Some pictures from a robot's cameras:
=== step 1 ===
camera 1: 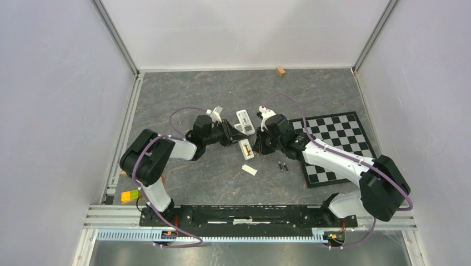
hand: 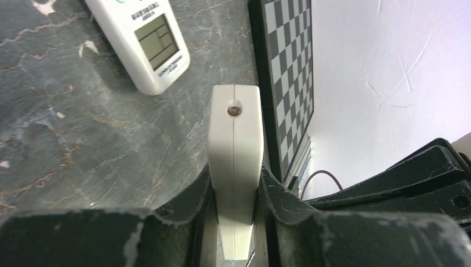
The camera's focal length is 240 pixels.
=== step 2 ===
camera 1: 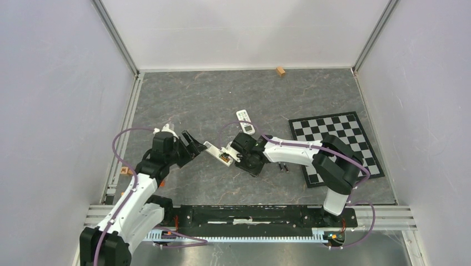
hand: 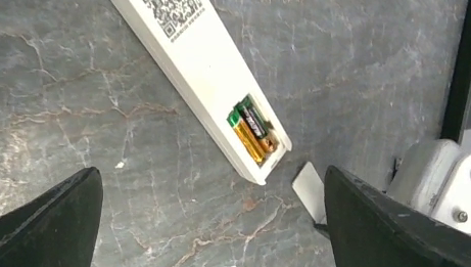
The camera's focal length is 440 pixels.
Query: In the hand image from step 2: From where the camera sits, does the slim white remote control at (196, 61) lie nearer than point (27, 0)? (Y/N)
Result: N
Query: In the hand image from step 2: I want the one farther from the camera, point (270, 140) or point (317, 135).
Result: point (317, 135)
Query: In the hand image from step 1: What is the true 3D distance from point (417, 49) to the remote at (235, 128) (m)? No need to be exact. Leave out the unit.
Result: 0.67
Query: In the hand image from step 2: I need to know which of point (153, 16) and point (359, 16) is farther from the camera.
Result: point (359, 16)
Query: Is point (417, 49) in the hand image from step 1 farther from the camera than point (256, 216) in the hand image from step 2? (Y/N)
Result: Y
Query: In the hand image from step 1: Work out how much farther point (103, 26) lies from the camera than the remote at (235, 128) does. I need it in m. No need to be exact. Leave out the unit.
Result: 0.04
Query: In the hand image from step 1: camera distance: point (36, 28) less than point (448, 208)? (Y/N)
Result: Y
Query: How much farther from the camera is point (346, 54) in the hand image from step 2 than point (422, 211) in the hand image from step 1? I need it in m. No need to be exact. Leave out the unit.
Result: 0.19
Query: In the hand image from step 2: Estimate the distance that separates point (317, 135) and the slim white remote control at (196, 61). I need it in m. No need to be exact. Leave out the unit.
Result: 0.15
